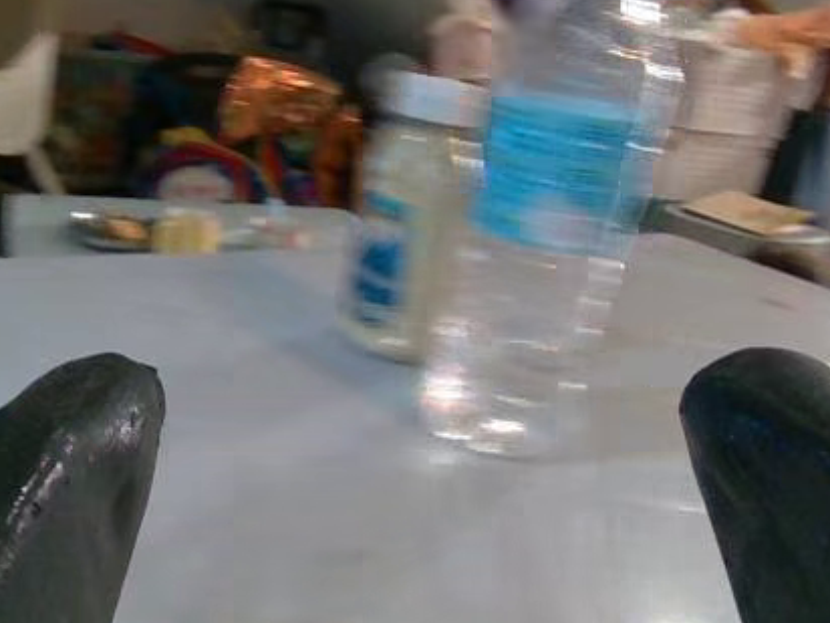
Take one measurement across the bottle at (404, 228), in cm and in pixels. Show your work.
Real size ~ 13.1 cm
Edges: (377, 353), (437, 80)
Size in the image = sqrt((437 - 377)**2 + (353 - 80)**2) = 280 px
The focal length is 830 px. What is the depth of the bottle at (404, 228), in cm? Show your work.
Depth = focal length * real size / size in the image = 830 * 13.1 / 280 = 38.8 cm
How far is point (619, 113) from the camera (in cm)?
27.8
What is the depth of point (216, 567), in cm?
25.0
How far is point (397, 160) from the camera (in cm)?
38.7
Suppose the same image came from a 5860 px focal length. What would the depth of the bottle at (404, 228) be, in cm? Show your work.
Depth = focal length * real size / size in the image = 5860 * 13.1 / 280 = 274.2 cm
